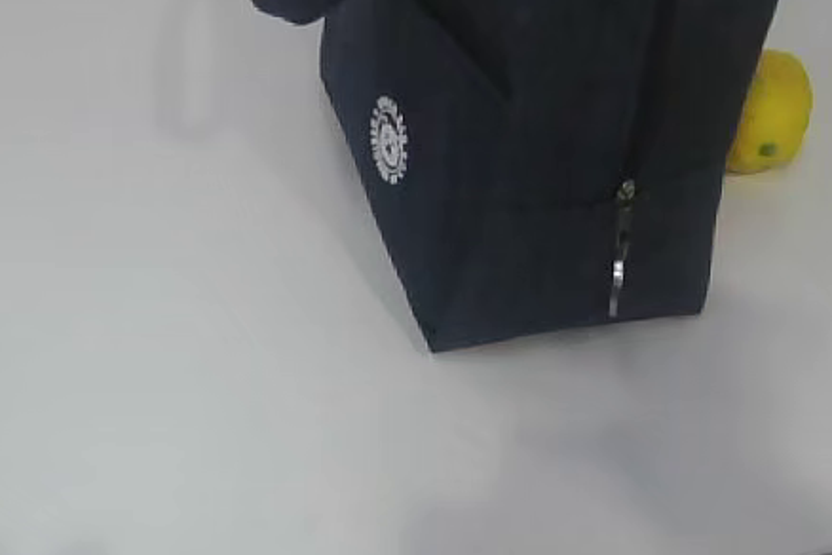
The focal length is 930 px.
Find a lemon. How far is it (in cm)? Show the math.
Location: (770, 114)
Edge pixels: (759, 171), (795, 55)
Apparent span = √((795 − 759)² + (171 − 55)²) = 121 px
Actual span ≈ 6.0 cm
Distance = focal length × actual span ÷ apparent span = 930 × 6.0 ÷ 121 = 46.1 cm
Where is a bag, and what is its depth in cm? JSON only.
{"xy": [544, 141], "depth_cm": 32.1}
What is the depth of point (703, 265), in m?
0.40
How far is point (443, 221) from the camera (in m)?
0.38
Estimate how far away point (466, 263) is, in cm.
37.2
